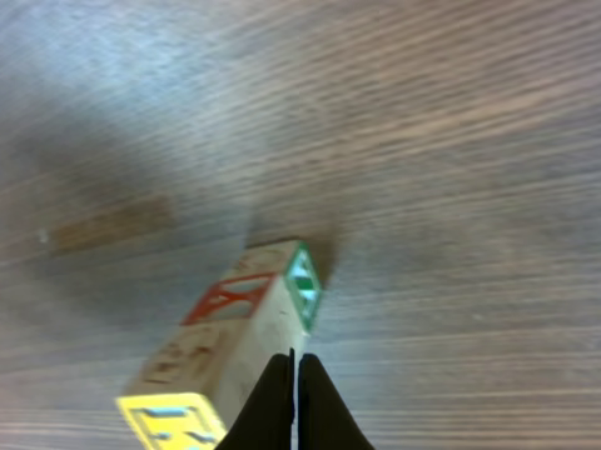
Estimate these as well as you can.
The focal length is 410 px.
- closest to cam between the spot at pixel (x=490, y=400) and the spot at pixel (x=175, y=426)?
- the spot at pixel (x=175, y=426)
- Pick the nearer of the spot at pixel (x=286, y=266) and the tower at pixel (x=232, y=344).
- the tower at pixel (x=232, y=344)
- Less than 28 cm between the lens and the spot at pixel (x=400, y=60)? Write 1 for yes and 0 for no.
- 1
